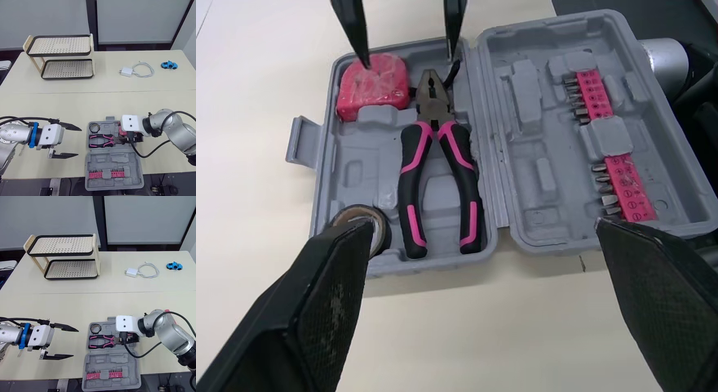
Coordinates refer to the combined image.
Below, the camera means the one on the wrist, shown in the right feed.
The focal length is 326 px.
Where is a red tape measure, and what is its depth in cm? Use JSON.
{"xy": [370, 82], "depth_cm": 26.1}
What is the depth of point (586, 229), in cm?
19.8
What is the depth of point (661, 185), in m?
0.201
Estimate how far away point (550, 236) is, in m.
0.191
